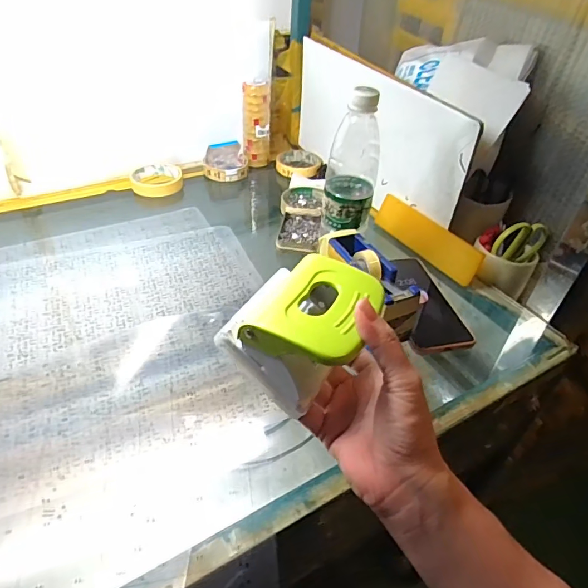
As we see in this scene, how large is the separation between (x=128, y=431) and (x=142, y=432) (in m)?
0.01

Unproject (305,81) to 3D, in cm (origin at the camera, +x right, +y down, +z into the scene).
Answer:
(2.3, -40.4, 83.4)

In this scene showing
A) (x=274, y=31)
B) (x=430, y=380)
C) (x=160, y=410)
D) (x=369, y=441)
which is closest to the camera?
(x=369, y=441)

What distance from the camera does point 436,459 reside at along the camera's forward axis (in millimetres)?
268

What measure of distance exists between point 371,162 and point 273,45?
1.405 ft

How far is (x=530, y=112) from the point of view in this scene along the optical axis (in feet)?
2.01

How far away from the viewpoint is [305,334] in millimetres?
269

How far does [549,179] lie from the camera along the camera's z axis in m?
0.60

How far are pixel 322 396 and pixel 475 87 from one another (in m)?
0.51

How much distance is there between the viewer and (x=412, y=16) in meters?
0.78

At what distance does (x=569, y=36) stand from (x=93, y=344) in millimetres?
667

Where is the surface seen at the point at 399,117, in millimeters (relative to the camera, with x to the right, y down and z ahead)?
(156, -261, 650)

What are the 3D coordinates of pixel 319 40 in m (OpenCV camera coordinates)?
(0.045, -0.440, 0.761)

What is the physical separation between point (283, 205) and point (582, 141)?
0.41 m

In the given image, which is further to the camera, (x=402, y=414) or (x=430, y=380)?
(x=430, y=380)

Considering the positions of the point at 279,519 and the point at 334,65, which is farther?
the point at 334,65

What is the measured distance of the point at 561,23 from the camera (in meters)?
0.54

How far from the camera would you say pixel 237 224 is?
952 millimetres

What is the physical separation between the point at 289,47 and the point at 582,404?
949mm

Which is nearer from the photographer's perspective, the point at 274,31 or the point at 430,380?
the point at 430,380

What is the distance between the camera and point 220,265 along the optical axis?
600 millimetres

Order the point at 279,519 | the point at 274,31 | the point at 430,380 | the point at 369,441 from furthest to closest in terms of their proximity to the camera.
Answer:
1. the point at 274,31
2. the point at 430,380
3. the point at 279,519
4. the point at 369,441

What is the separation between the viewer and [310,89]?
0.83 meters
